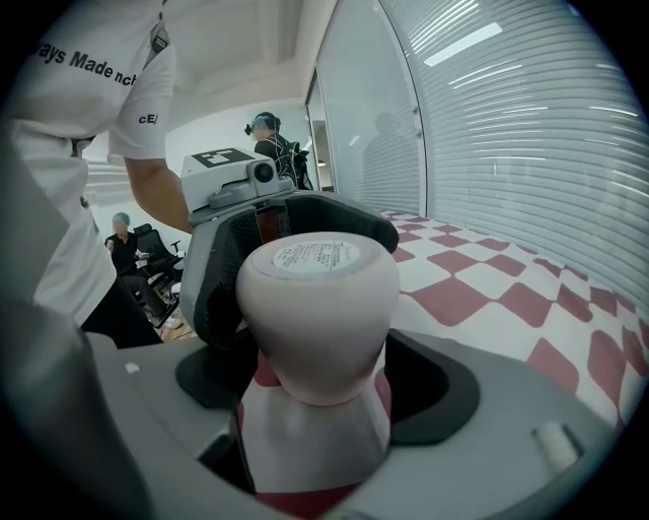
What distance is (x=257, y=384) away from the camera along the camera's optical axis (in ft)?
0.33

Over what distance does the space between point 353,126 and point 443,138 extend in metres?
0.72

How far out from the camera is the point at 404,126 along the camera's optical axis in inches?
18.91

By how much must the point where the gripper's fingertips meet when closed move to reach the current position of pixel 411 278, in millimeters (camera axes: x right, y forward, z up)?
(136, 95, 22)

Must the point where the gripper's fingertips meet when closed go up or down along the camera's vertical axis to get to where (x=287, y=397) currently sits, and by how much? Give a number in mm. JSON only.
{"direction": "down", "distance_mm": 56}

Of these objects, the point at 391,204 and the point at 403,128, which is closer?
the point at 403,128

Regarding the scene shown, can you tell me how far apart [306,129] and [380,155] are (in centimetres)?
200.1

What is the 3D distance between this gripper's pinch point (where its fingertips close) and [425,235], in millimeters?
387

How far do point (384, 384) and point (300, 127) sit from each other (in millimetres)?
2829

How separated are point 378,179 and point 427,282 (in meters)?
0.78

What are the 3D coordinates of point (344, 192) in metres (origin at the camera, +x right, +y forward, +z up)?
(0.204, 1.334, 0.590)

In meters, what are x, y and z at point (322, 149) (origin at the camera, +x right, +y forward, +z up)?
(0.016, 2.086, 1.651)

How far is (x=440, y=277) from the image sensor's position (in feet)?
0.62

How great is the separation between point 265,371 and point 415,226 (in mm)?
500

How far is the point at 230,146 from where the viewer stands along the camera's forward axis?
6.005 ft

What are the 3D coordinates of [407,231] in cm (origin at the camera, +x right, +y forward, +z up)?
(24.3, 40.2, 7.4)

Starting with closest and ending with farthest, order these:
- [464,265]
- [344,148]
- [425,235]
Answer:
[464,265] < [425,235] < [344,148]

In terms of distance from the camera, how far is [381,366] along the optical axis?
4.11 inches

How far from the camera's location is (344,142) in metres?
1.05

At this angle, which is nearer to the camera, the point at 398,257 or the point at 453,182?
the point at 398,257

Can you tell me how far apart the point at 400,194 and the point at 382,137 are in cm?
31.7

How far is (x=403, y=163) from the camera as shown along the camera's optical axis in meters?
0.57

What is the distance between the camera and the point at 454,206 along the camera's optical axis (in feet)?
1.33

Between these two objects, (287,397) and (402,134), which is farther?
(402,134)

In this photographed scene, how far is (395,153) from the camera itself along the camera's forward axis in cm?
59.0

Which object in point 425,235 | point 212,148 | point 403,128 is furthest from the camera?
point 212,148

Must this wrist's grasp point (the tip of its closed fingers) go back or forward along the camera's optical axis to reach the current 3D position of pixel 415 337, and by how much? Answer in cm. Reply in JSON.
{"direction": "back", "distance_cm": 5.4}
